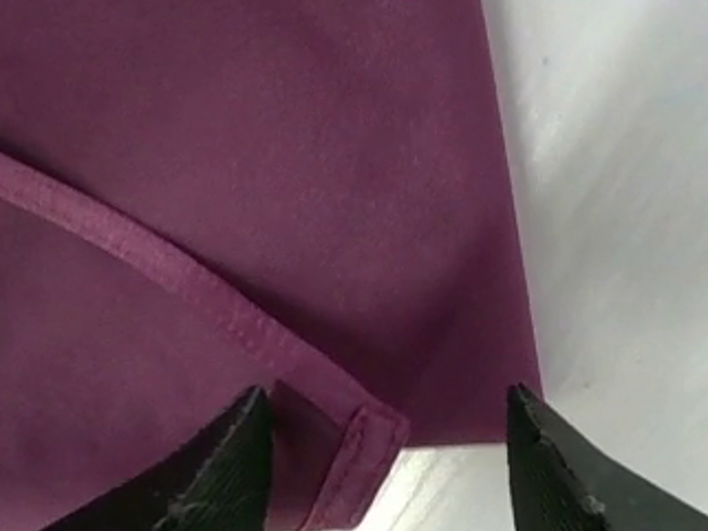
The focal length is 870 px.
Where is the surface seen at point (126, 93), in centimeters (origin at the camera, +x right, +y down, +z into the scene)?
(-4.3, -3.2, 16.5)

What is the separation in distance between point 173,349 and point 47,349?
28mm

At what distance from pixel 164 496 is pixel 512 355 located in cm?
8.8

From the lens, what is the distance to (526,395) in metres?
0.138

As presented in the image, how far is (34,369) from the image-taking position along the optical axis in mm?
183

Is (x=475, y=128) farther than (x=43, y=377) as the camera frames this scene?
No

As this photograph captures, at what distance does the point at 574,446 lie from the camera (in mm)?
108

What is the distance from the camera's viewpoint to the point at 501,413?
0.167 metres

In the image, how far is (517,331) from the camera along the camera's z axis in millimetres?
163

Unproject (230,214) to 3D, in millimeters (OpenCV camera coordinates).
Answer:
(-23, -10, 167)

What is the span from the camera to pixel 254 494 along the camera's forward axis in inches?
5.23

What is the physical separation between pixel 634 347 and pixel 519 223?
0.108 ft

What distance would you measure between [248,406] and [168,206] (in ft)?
0.181

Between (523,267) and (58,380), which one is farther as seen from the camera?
(58,380)

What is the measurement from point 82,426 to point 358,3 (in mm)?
104

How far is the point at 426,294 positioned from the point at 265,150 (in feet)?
0.132

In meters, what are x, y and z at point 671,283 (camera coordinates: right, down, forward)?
(0.059, 0.003, 0.158)

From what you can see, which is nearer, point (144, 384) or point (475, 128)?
point (475, 128)

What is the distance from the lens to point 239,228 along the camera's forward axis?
16.7cm

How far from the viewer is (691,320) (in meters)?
0.160

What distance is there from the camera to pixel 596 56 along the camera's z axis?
0.492ft
